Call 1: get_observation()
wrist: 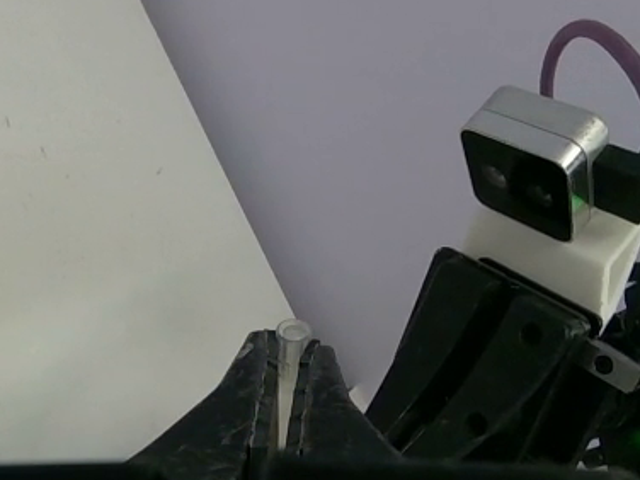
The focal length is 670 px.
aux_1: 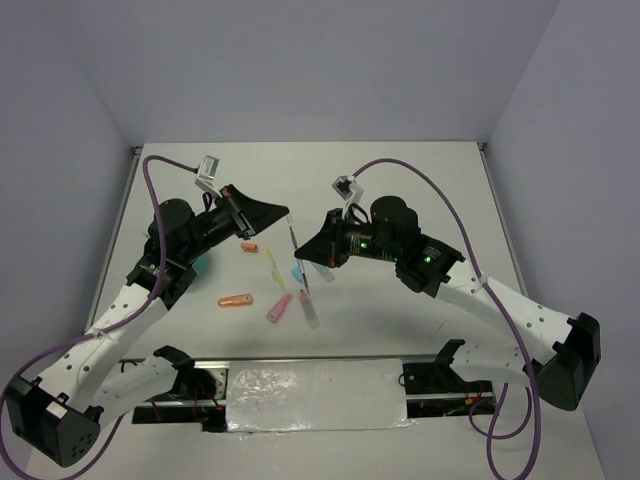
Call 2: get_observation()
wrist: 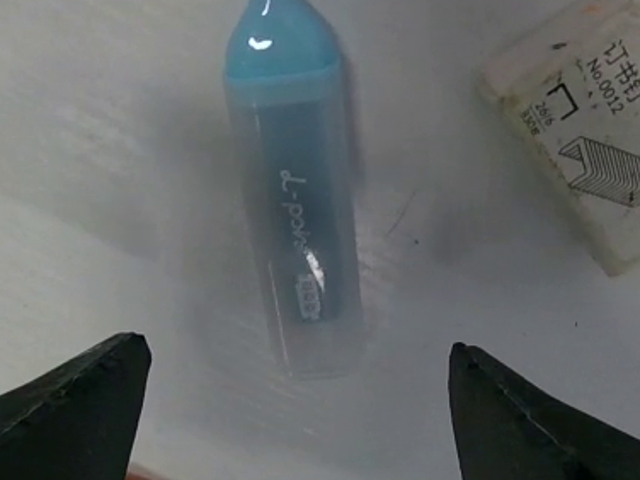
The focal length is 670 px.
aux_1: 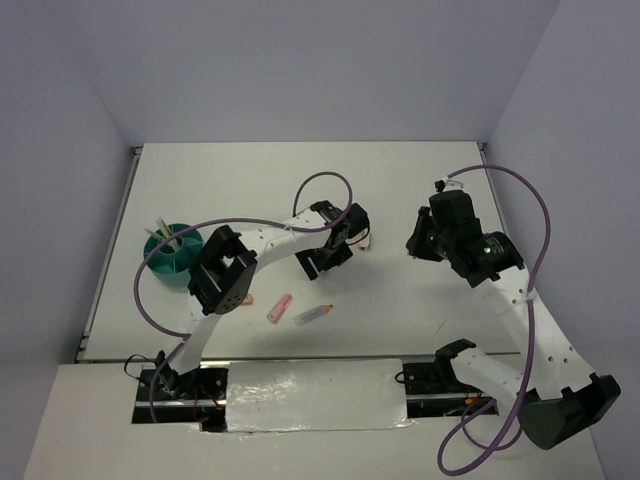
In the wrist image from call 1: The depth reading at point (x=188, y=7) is 839 millimeters.
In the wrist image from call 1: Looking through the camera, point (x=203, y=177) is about 776 millimeters away.
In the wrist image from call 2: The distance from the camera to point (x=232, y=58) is 134 millimeters.
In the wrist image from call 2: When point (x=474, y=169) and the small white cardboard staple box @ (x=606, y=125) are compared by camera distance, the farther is point (x=474, y=169).
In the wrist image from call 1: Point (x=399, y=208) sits 799 millimeters from the camera.
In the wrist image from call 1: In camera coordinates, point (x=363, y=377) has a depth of 862 millimeters.
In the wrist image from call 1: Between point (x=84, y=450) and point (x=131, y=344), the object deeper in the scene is point (x=131, y=344).
